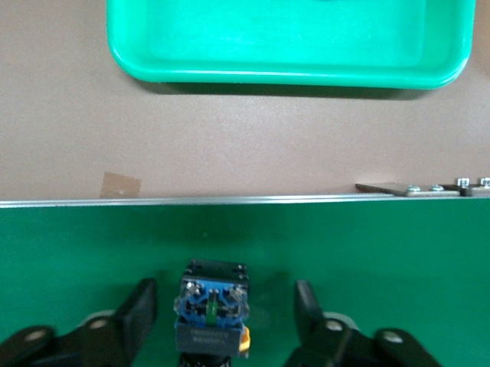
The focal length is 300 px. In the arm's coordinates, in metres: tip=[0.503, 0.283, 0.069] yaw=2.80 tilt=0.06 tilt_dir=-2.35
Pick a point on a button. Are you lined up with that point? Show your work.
Button: pixel (212, 302)
Where the gripper would land: (227, 292)
Offset right in the image ~ -0.006 m
Offset up in the image ~ 0.008 m (measured in the arm's xy plane; from this camera angle, the point appears below the landing spot)
Image right, in the arm's axes = (cos(yaw), sin(yaw)) = (cos(2.80), sin(2.80)) = (-0.942, 0.335)
Image up, in the arm's axes = (-sin(yaw), cos(yaw)) = (-0.335, -0.942)
Move = offset right * image right + offset up * image up = -0.006 * (-0.942, 0.335) + 0.008 * (-0.335, -0.942) = (0.003, -0.010) m
New position = tip + move = (0.503, 0.283) + (0.003, -0.010) = (0.506, 0.273) m
Length of the move = sqrt(0.003**2 + (-0.010)**2) = 0.010 m
Lined up (within 0.02 m)? 0.010 < 0.02, so yes
